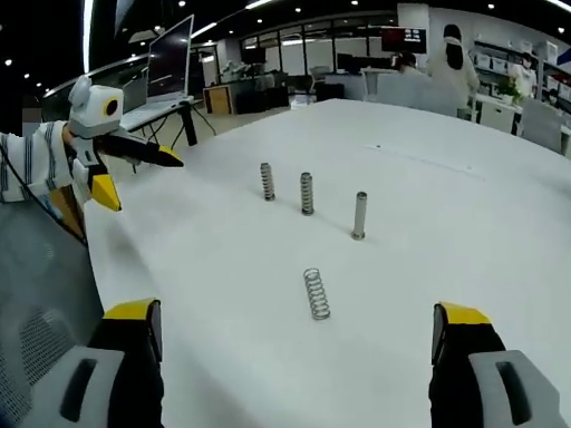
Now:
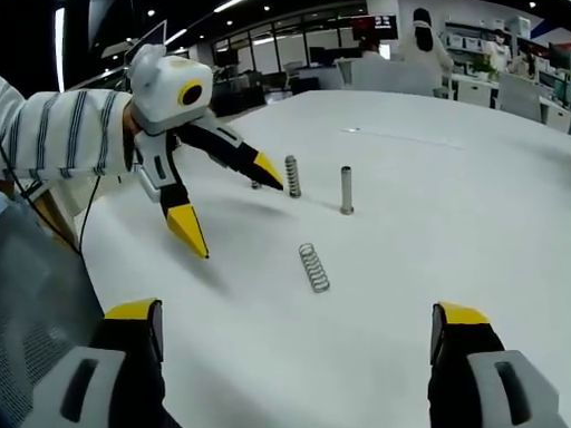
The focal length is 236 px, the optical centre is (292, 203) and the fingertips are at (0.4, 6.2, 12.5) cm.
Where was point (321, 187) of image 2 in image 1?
[336, 207]
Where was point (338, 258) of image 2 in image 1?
[344, 283]
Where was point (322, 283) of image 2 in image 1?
[324, 311]
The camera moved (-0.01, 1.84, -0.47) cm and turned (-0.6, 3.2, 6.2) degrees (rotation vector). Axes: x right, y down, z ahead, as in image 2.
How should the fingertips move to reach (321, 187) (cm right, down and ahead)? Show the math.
Same point in image 1: (336, 207)
Lens distortion: too large to triangulate
Estimated depth ≈ 33.7 cm
Right of the camera = (x - centre x) * depth / focal length = (321 - 292) * 33.7 / 236 = 4.1 cm
Down from the camera = (y - centre y) * depth / focal length = (187 - 203) * 33.7 / 236 = -2.3 cm
Offset = (right, down, depth) - fingertips = (4.1, -2.3, 33.7) - (0.4, 6.2, 12.5) = (3.7, -8.5, 21.2) cm
Would closing now pinch that exact spot? no
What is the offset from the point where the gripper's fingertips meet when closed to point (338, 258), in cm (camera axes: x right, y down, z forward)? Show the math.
Same point in image 1: (344, 283)
Lens distortion: too large to triangulate
Estimated depth ≈ 22.4 cm
Right of the camera ≈ 4.5 cm
Down from the camera ≈ 5.4 cm
Offset = (right, down, depth) - fingertips = (4.5, 5.4, 22.4) - (0.4, 6.2, 12.5) = (4.1, -0.8, 9.9) cm
Would closing now pinch that exact spot? no
